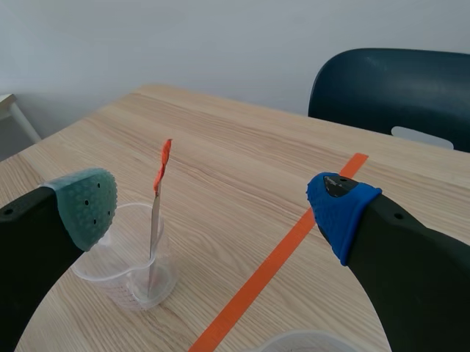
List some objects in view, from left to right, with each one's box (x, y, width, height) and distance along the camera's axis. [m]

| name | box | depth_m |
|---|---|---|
| white stool | [0, 94, 41, 49] | 1.055 |
| clear plastic cup | [72, 203, 105, 107] | 0.363 |
| orange tape strip | [188, 153, 180, 199] | 0.278 |
| dark blue chair | [308, 48, 162, 104] | 0.534 |

